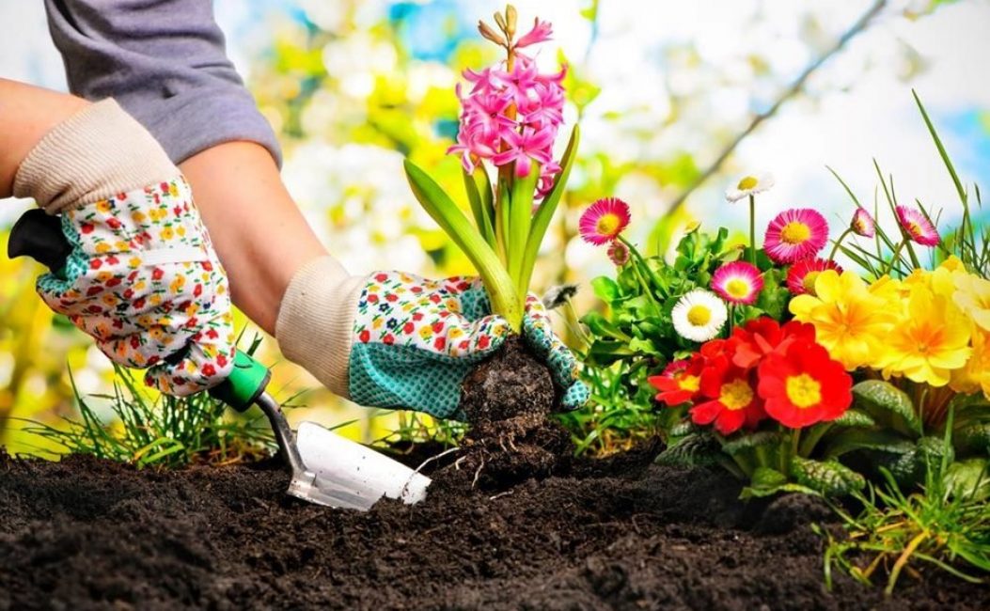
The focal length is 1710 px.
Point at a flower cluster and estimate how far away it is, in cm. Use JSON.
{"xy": [758, 378], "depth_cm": 90.4}
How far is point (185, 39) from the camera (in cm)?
122.8
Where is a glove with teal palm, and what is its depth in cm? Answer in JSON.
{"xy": [410, 339], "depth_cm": 111.8}
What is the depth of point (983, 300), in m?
0.93
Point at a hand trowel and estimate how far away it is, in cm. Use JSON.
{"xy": [247, 387], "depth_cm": 109.6}
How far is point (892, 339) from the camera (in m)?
0.92
